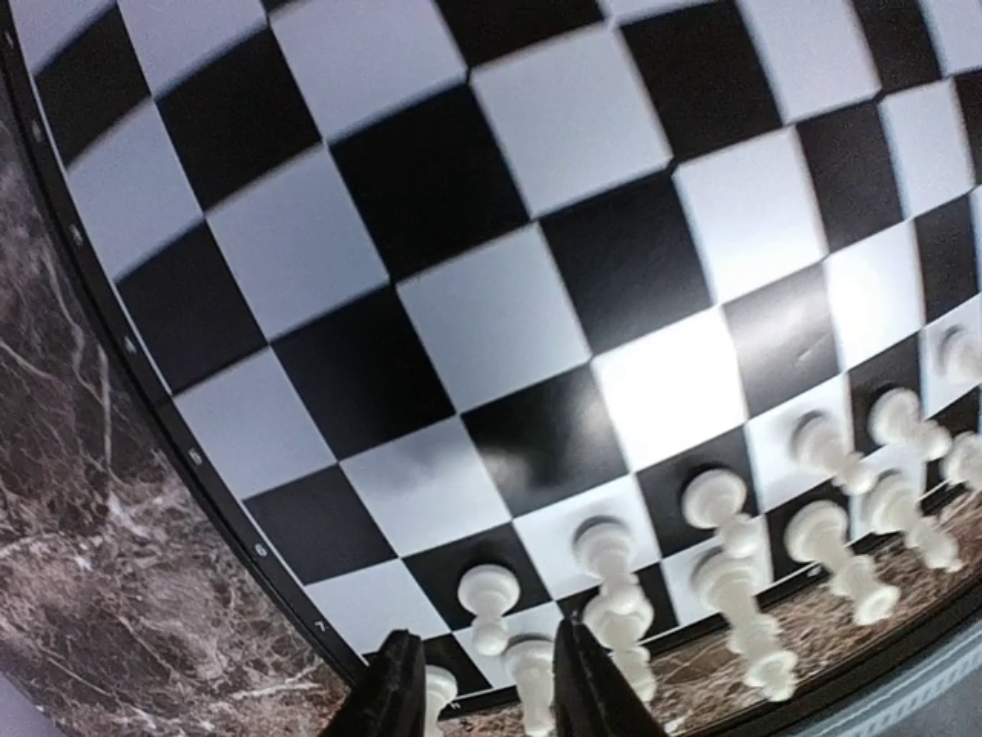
remaining fingertip advance to the pawn near [817, 530]: 3.1 centimetres
sideways move to the pawn near [817, 530]: right: 9.2 centimetres
